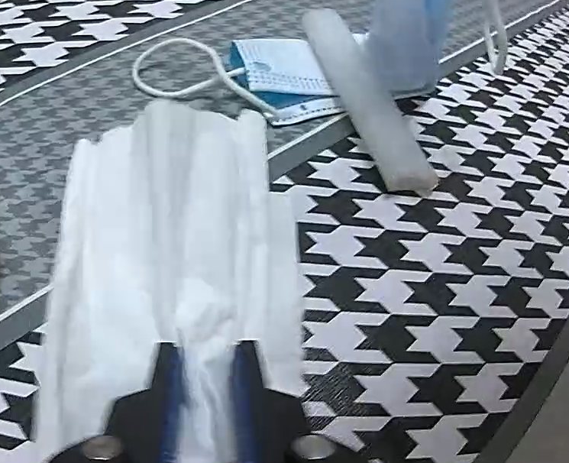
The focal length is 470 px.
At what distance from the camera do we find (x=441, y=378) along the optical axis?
0.136 meters

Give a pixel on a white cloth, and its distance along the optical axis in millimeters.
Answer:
(171,224), 141 millimeters

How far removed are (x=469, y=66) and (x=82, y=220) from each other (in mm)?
225

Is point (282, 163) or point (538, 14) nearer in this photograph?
point (282, 163)

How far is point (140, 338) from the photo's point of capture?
0.122 m

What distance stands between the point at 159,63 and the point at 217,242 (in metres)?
0.116

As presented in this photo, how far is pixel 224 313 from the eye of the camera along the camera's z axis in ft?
0.427

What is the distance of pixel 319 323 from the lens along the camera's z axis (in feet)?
0.466

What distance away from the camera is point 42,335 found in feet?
0.411

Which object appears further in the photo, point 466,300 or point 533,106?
point 533,106

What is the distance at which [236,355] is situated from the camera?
115 mm

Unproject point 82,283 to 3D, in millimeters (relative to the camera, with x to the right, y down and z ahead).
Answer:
(-59, 16, 129)

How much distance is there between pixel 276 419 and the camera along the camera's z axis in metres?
0.091

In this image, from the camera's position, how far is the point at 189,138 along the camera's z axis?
0.519 feet

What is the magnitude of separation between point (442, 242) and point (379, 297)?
0.122 feet

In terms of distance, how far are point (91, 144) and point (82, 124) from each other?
26 mm

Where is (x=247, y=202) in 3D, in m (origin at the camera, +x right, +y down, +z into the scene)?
(-0.012, -0.009, 0.154)

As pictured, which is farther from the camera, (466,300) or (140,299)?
(466,300)
